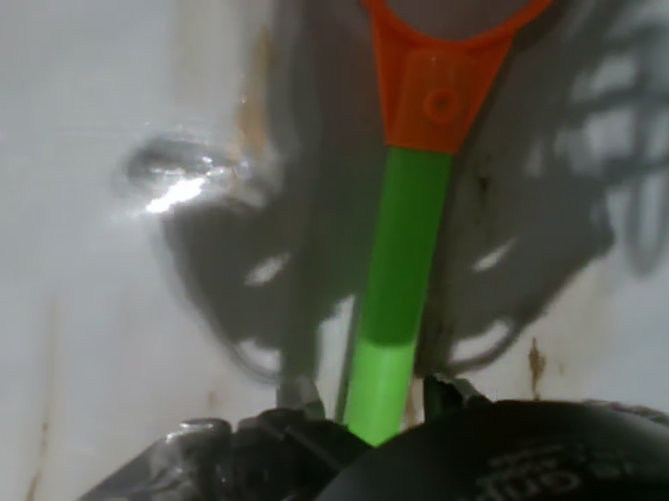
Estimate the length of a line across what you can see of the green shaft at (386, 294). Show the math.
Real size ≈ 1.7 cm
Opposite edges: (365, 291), (423, 301)
Size in the image = √((423 − 365)² + (301 − 291)²) = 59 px
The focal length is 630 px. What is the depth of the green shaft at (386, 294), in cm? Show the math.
Depth = focal length × real size / size in the image = 630 × 1.7 / 59 = 18.2 cm
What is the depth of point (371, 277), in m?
0.190
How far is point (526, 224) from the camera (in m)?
0.209
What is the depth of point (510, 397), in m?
0.231
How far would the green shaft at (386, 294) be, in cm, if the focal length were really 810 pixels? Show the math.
Depth = focal length × real size / size in the image = 810 × 1.7 / 59 = 23.3 cm
